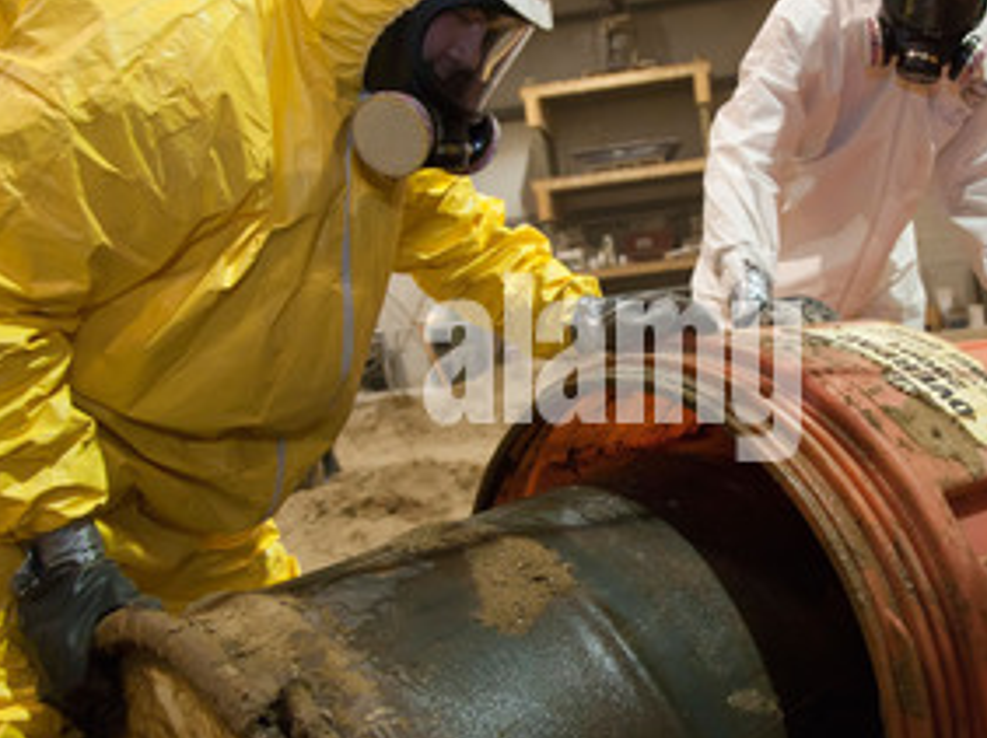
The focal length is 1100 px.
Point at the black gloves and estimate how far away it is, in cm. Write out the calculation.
Position in the image: (68, 613)
Edges: (68, 715), (75, 522)
Apparent size = sqrt((75 - 68)^2 + (715 - 522)^2) = 193 px
Real size: about 20.5 cm
Depth = focal length * real size / apparent size = 1100 * 20.5 / 193 = 116.8 cm
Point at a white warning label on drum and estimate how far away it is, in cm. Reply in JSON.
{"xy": [943, 379], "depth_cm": 125.6}
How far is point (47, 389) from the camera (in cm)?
119.0
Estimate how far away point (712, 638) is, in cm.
116.7
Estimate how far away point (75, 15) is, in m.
1.179
